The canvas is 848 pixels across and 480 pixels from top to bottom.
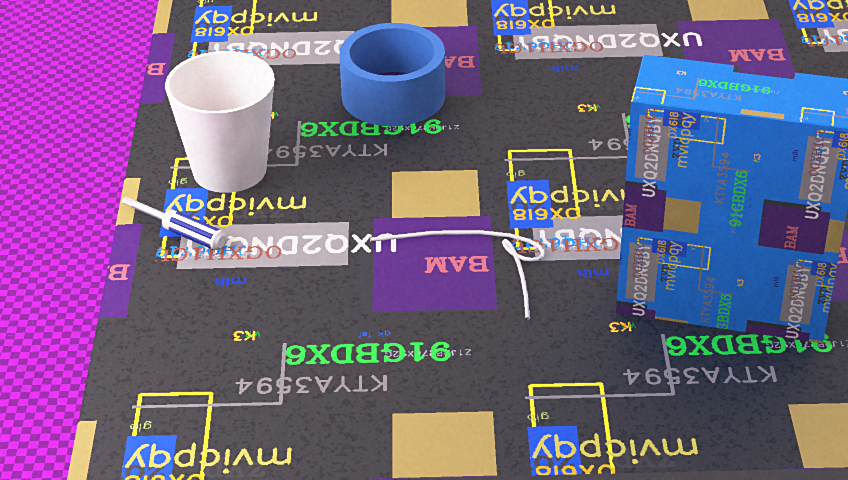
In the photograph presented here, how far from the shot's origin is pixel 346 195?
1456mm

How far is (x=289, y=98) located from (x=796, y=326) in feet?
1.706

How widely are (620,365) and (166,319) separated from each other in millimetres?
352

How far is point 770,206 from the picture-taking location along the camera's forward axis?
4.058ft

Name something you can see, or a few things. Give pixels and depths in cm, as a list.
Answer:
- screwdriver (184, 225): 140.4 cm

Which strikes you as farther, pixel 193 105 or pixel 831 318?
pixel 193 105

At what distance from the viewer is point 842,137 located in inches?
46.66

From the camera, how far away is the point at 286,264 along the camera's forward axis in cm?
138.9

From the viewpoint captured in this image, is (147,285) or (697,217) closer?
(697,217)

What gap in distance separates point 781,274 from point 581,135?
0.974 feet

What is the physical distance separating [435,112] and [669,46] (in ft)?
0.796

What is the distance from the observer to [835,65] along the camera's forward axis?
159.2 centimetres

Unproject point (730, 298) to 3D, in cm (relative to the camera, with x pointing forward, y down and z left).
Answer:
(130.0, 4.4, -23.1)

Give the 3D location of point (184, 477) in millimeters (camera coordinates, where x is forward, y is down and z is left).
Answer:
(1214, 167, 169)

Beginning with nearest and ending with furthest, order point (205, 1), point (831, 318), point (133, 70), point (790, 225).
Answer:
point (790, 225)
point (831, 318)
point (205, 1)
point (133, 70)

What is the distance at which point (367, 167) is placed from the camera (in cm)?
148.5

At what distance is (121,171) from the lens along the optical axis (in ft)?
8.585

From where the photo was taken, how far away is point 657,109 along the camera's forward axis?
1.207 metres
